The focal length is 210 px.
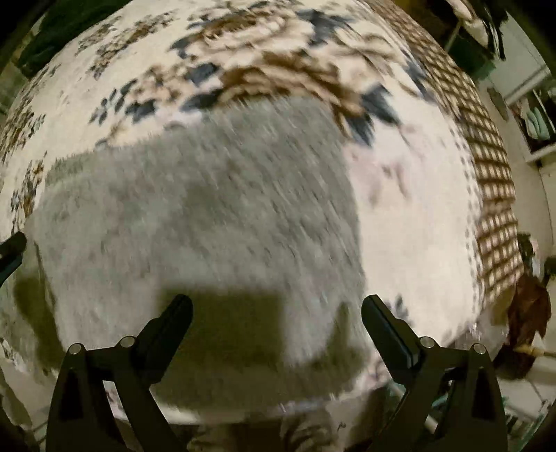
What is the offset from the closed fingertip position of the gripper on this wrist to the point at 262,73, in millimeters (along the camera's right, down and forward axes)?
(-17, -224, 65)

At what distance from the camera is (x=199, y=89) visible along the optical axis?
19.1 centimetres

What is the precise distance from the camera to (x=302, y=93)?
192 millimetres

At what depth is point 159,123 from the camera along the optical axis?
18.6cm

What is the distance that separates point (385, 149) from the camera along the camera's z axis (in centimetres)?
18.8

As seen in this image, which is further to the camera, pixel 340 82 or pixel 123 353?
pixel 340 82

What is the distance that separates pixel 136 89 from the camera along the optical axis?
19.1 cm

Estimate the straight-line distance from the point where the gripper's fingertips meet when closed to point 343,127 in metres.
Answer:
0.17

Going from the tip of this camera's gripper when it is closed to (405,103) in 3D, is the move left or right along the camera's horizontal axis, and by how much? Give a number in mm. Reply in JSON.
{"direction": "right", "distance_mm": 166}

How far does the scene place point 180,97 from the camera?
190mm

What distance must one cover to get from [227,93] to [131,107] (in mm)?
131

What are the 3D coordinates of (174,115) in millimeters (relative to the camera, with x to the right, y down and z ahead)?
(-111, -131, 187)

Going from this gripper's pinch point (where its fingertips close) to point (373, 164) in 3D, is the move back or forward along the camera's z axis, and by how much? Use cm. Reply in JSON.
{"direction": "forward", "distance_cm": 5.6}

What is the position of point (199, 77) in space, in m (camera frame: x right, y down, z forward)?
(-0.093, -0.192, 0.193)

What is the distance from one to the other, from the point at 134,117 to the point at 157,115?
3.8 centimetres

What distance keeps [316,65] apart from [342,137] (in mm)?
116

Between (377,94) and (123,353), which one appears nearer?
(123,353)

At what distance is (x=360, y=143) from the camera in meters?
0.19

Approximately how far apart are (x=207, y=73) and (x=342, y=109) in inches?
6.58

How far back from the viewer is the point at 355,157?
7.30 inches

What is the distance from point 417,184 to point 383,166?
4.5cm

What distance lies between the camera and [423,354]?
2.22 inches

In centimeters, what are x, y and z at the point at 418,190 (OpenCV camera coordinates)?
(15.0, -4.8, 18.5)

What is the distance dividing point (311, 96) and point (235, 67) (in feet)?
0.34
